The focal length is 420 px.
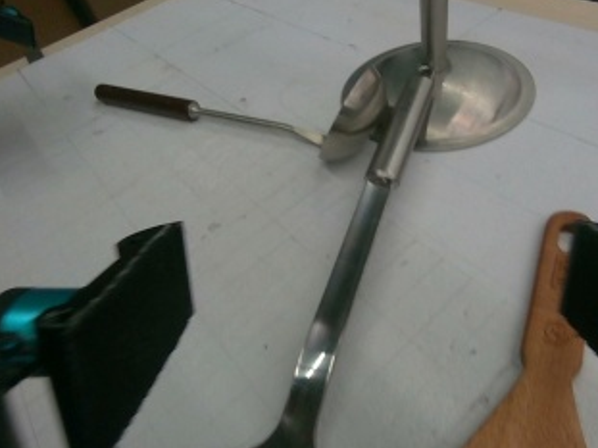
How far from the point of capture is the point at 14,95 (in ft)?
1.59

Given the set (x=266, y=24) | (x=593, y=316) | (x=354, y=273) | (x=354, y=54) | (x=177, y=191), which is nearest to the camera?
(x=593, y=316)

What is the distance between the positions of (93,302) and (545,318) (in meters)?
0.19

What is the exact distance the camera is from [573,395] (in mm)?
168

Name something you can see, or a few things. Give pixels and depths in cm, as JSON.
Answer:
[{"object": "wooden spatula", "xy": [539, 397], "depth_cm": 16.5}]

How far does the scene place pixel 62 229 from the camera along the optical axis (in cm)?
31.6

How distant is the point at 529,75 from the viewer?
30.7 cm

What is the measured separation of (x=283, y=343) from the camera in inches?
8.54

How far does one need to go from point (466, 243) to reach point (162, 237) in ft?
0.61

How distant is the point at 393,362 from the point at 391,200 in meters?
0.10

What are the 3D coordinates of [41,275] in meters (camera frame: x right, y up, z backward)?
(-0.170, -0.034, -0.290)

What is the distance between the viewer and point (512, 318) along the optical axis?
0.20 meters

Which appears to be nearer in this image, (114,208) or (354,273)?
(354,273)

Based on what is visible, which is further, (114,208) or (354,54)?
(354,54)

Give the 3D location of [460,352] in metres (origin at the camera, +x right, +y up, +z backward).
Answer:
(0.076, -0.061, -0.191)

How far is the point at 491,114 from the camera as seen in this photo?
0.28 meters

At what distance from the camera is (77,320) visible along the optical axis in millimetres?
62

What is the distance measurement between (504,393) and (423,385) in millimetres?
35
